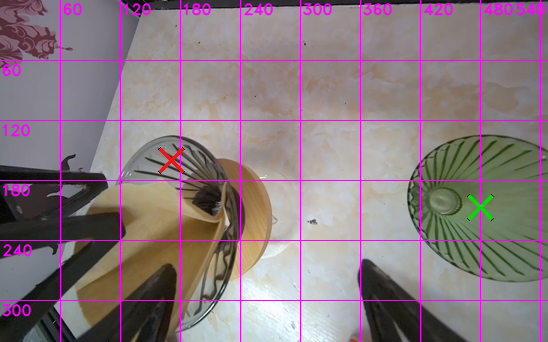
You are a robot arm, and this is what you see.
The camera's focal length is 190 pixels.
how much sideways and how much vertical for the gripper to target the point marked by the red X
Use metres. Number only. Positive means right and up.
(-0.067, +0.026)
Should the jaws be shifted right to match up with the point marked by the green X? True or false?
true
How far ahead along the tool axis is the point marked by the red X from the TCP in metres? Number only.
0.065
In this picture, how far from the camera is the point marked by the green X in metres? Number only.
0.188
